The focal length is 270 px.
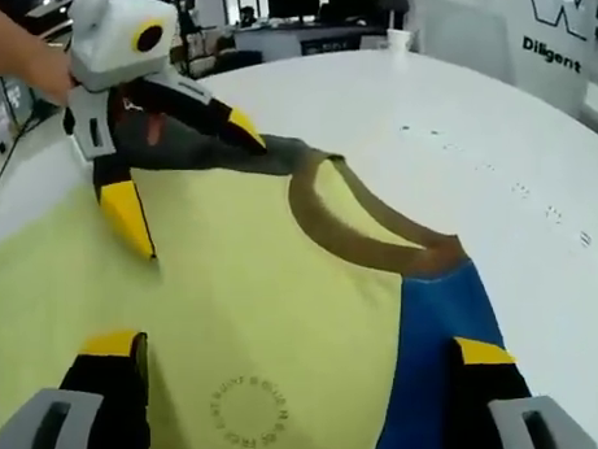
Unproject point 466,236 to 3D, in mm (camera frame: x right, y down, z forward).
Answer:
(115, 9, 165)

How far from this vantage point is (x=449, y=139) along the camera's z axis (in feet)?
0.874

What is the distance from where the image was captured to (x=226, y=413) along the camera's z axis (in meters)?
0.096

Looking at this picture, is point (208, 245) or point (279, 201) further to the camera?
point (279, 201)

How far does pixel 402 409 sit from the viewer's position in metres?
0.091

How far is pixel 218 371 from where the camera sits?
111 mm

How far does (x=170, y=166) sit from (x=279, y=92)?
240 mm

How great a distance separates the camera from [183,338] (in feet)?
0.404

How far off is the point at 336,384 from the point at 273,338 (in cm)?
3.8

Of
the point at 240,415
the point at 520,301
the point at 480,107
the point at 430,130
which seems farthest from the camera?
the point at 480,107

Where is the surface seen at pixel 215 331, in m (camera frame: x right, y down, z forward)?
(-0.041, 0.054, 0.126)

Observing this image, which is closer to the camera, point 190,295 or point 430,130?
point 190,295

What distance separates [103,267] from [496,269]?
0.265m

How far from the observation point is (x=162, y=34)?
14.2 cm

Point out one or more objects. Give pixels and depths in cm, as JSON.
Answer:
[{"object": "blue sleeve", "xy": [431, 345], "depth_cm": 11.0}]

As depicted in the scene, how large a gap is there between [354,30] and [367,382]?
2.398 metres

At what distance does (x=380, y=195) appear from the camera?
200 millimetres

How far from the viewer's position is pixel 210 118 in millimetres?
221
